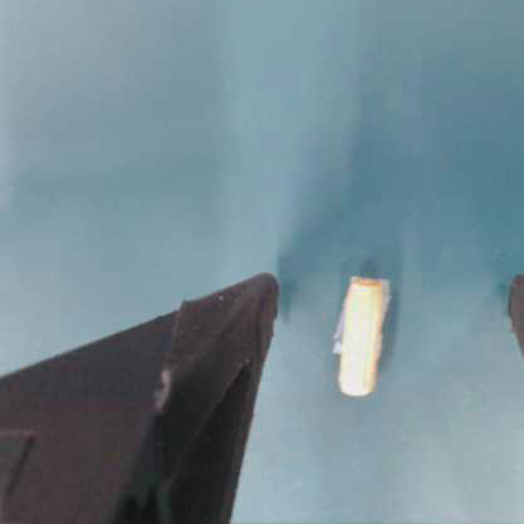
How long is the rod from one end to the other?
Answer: 1.0 in.
